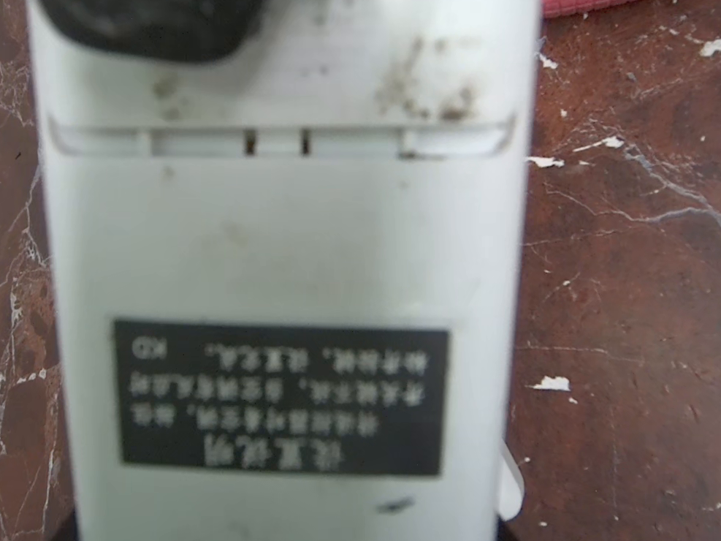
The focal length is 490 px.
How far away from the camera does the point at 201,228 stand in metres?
0.050

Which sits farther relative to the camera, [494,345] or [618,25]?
[618,25]

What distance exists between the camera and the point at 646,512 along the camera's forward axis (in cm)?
18.0

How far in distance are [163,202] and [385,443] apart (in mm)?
35

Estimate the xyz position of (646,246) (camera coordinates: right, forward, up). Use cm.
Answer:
(9.3, 18.0, 0.9)

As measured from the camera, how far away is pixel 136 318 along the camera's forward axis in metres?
0.053

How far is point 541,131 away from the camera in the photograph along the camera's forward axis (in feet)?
0.623

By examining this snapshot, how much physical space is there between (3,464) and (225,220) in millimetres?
337

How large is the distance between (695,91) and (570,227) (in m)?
0.056

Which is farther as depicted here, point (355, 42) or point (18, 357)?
point (18, 357)

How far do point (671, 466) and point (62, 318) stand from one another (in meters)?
0.186

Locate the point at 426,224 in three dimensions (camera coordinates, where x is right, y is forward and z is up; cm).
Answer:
(0.6, 5.2, 0.5)

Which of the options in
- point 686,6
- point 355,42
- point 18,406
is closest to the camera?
point 355,42

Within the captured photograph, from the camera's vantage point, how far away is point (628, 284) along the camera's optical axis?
0.181m

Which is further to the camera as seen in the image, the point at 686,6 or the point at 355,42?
the point at 686,6

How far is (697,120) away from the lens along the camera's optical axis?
0.174 m

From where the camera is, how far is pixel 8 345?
0.293 meters

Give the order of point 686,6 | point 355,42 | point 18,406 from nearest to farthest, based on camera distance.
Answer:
point 355,42
point 686,6
point 18,406

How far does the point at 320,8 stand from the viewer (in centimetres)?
4.5

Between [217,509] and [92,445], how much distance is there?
0.016 metres

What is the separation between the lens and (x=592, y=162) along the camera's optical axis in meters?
0.184

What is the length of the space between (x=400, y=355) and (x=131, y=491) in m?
0.035

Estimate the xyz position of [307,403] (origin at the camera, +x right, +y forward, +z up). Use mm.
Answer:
(-6, 57, -14)
